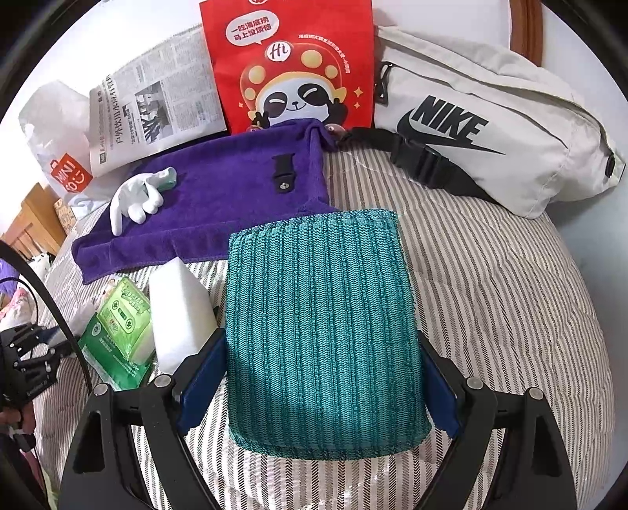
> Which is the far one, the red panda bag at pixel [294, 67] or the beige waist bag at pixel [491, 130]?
The red panda bag.
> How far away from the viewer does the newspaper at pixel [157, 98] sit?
253 millimetres.
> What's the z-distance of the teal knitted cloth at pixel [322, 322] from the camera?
97 millimetres.
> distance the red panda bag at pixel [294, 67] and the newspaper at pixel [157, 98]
230 millimetres.
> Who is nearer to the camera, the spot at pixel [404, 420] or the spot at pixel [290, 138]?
The spot at pixel [404, 420].
